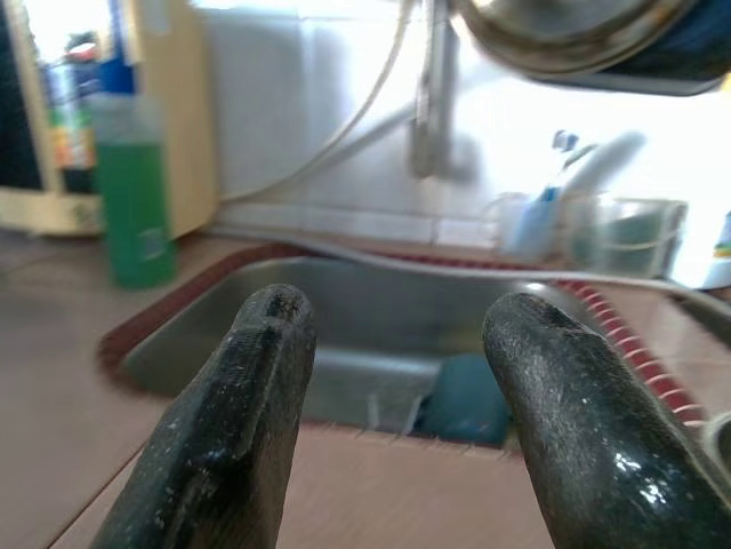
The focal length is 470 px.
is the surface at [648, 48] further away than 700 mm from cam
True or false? false
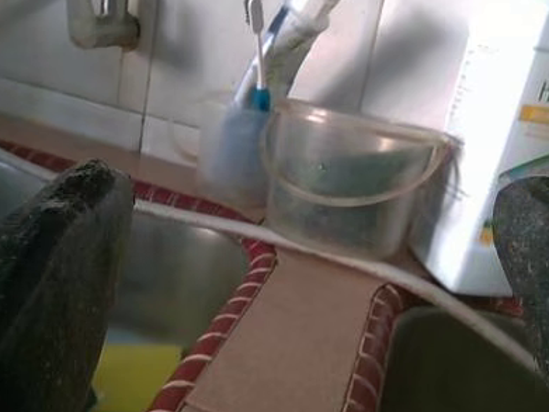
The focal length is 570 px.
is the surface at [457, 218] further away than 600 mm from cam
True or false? false
